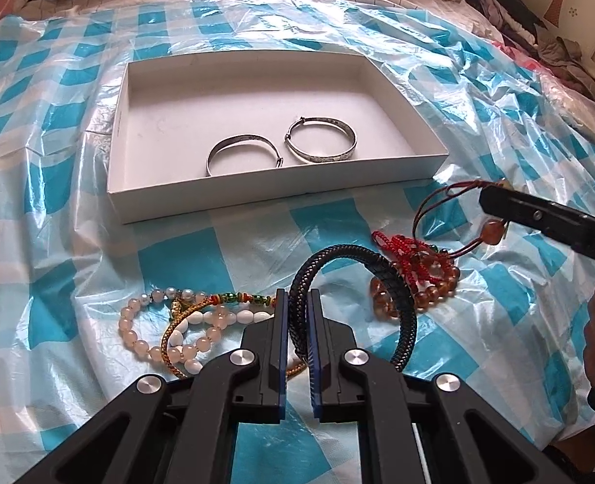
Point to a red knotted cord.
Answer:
(406,256)

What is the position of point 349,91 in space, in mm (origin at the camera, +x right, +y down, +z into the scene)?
(64, -182, 330)

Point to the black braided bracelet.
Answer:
[401, 295]

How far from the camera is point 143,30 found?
0.387 m

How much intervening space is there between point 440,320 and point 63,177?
31.7 centimetres

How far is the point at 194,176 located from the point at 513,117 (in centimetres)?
51.6

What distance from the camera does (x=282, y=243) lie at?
8.06 inches

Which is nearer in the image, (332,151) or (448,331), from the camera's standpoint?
(448,331)

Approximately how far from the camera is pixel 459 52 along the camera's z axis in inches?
20.37

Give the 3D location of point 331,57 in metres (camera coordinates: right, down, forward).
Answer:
(0.042, -0.223, 0.315)

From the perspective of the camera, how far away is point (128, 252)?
0.179m

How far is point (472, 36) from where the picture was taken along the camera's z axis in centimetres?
50.9

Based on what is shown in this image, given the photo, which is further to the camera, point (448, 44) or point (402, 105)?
point (448, 44)

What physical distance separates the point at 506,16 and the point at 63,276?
1.600 m

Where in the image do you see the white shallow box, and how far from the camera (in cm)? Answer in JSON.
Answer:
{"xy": [133, 197], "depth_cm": 17.0}

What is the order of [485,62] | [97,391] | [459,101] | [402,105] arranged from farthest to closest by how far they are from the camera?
[485,62] → [459,101] → [402,105] → [97,391]

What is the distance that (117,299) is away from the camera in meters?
0.154

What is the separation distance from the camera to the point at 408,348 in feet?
0.422

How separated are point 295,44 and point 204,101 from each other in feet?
0.753

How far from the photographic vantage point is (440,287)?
0.203m

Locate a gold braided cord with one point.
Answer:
(165, 339)

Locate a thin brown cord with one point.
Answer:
(440, 202)

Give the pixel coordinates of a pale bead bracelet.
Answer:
(138, 334)
